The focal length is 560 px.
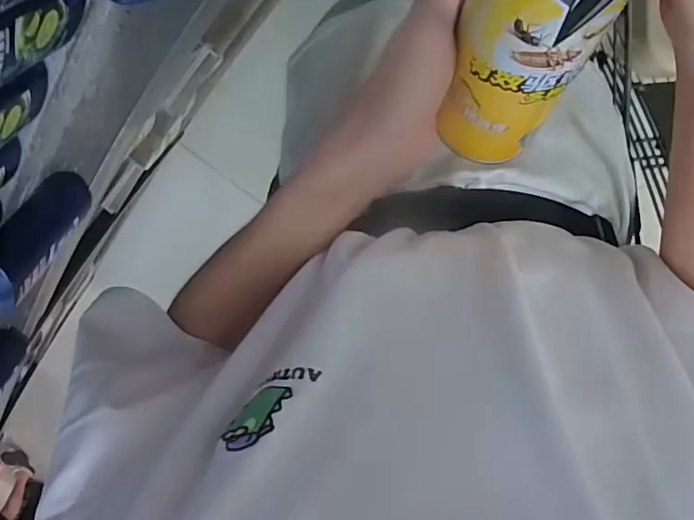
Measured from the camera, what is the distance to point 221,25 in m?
0.82

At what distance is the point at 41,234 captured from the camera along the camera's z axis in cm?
56.3

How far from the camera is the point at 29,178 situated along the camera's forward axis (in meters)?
0.56

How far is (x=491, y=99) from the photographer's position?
27.4 cm

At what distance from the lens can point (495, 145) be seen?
0.992ft

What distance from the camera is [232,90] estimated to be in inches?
53.68

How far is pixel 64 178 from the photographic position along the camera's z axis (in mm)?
633

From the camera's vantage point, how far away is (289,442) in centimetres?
22.3
